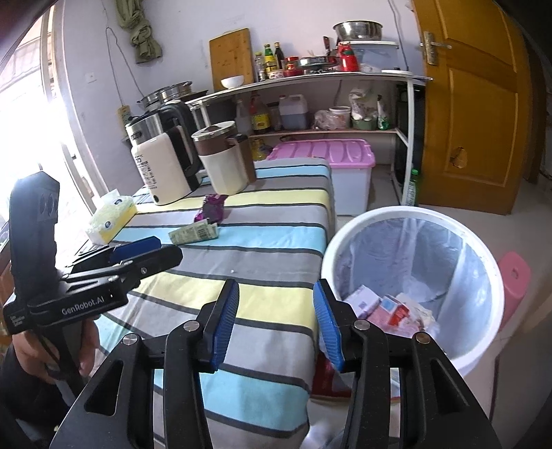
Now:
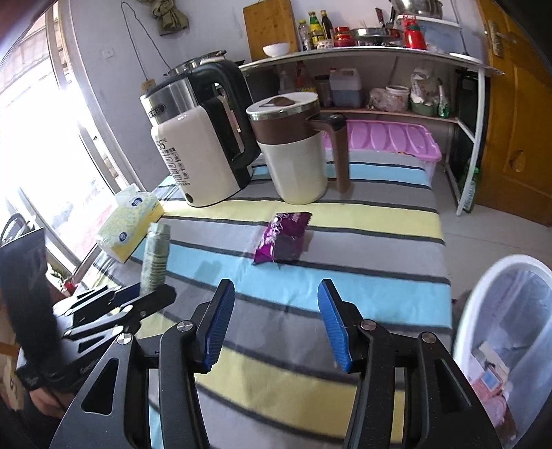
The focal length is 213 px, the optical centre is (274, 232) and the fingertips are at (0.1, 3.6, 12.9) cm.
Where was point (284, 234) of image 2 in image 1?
[207, 204]
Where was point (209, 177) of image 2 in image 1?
[170, 182]
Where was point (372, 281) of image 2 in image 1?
[262, 228]
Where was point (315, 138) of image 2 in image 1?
[232, 150]
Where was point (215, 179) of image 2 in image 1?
[174, 184]
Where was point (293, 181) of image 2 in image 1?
[221, 179]
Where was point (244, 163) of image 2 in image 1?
[193, 171]
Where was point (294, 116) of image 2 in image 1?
[219, 136]
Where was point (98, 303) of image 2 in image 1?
[98, 258]
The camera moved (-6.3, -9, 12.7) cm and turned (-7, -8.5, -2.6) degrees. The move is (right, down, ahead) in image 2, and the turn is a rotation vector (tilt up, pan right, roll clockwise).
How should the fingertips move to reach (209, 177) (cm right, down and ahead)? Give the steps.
Match in image 1: (170, 182)
Lens distortion: too large to triangulate
Depth by eye ≈ 31.9 cm
Right of the camera ≈ -10.3 cm
Down from the camera ≈ -8.8 cm
Offset = (right, down, depth) − fingertips = (-10.3, -8.8, 31.9) − (0.1, 3.6, 12.9) = (-10.4, -12.4, 19.0) cm
Would closing now pinch that exact spot? no
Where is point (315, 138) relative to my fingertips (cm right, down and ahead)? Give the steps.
Match in image 1: (232, 150)
Lens distortion: too large to triangulate
Depth by eye ≈ 22.0 cm
Right of the camera ≈ 4.7 cm
Down from the camera ≈ -10.6 cm
Offset = (right, down, depth) − fingertips = (4.7, -10.6, 22.0) − (0.1, 3.6, 12.9) = (4.6, -14.2, 9.1) cm
Would closing now pinch that exact spot? no
